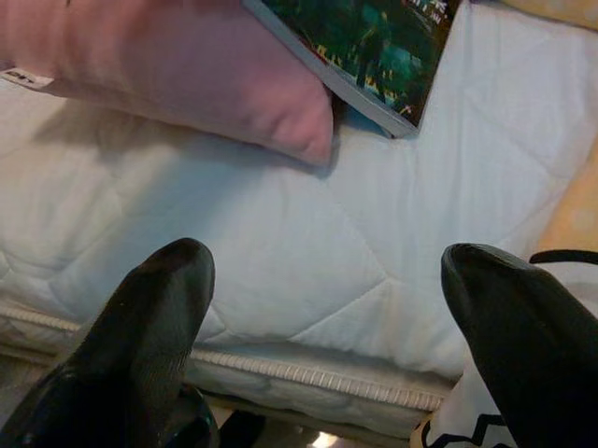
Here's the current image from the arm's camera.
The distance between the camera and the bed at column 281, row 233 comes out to 24.8 centimeters.
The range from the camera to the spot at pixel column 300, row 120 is 23.6 centimeters.
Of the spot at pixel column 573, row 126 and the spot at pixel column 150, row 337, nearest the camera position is the spot at pixel column 150, row 337.
